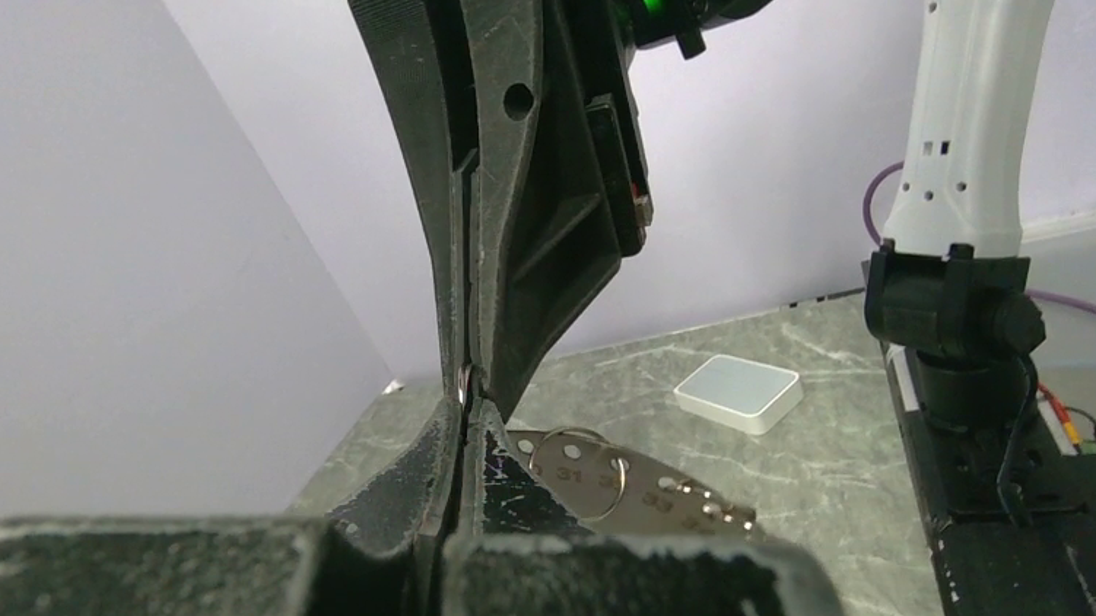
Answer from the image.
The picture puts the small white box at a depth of 59.1 centimetres.
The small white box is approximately 10.5 centimetres in width.
